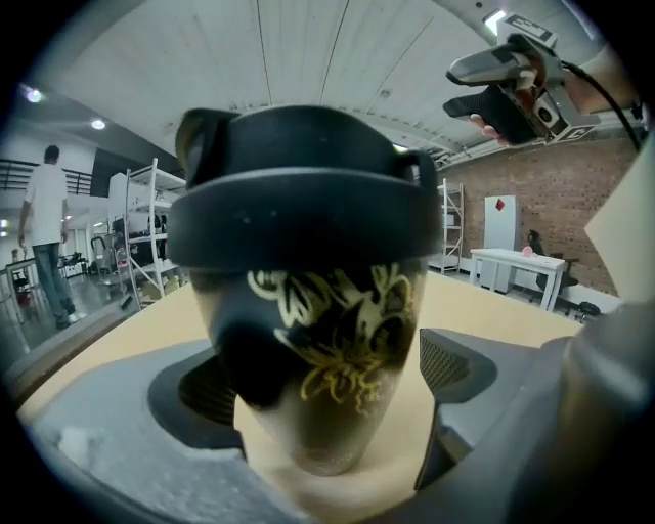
Please report the distance between the lens and point (402, 131). Use a full sentence.
=> From the viewpoint of this photo, point (402, 131) is 2.04 meters away.
I'm wondering how far point (394, 121) is from point (402, 131). Tell me briefly.
=> The estimated distance from point (394, 121) to point (402, 131) is 0.22 meters.
which one is more distant point (466, 193) or point (412, 125)
Use a full sentence.
=> Comparing point (412, 125) and point (466, 193), the more distant object is point (466, 193).
Quick one: depth of point (394, 121)? Tell me briefly.
=> Looking through the camera, point (394, 121) is about 1.97 meters away.
depth from camera for point (464, 174)
Tell me briefly.
=> The scene depth at point (464, 174) is 2.44 meters.
What's the camera depth reading for point (418, 134)? Tell me briefly.
=> Point (418, 134) appears at a camera distance of 2.09 meters.
For this image, determine the depth of point (467, 194). Use a full sentence.
=> From where the picture was taken, point (467, 194) is about 2.48 meters away.
